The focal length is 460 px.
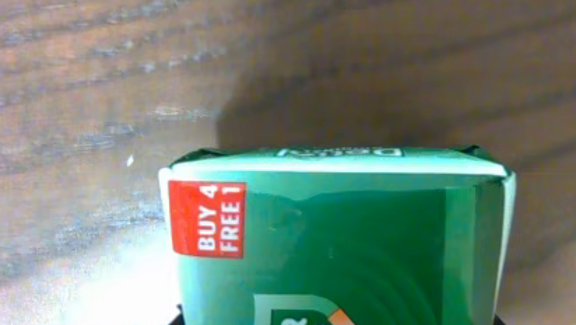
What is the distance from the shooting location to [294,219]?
66 mm

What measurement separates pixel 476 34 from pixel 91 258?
3.70 inches

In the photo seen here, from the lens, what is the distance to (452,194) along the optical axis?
0.063 m

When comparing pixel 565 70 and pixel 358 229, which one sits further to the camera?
pixel 565 70

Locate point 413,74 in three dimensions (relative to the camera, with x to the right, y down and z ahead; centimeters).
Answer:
(2.5, -1.8, 8.9)

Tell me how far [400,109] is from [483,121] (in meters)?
0.017

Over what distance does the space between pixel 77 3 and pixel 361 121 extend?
0.061 m

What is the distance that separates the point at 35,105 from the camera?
10.1 centimetres

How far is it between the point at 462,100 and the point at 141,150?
6.7 cm

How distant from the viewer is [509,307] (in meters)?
0.094

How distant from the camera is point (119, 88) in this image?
0.320 ft

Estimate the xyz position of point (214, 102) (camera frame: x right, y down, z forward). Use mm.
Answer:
(-15, -12, 96)

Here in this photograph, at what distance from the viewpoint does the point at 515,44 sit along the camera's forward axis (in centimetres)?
8.6

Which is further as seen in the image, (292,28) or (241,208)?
(292,28)

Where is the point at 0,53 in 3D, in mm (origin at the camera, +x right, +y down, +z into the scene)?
(-58, -22, 100)

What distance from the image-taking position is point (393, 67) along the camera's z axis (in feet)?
0.294

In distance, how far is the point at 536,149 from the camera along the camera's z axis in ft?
0.290

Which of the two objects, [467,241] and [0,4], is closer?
[467,241]

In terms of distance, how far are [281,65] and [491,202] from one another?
0.050 metres

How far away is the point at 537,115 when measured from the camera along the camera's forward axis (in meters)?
0.087

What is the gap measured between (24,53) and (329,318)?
0.081m
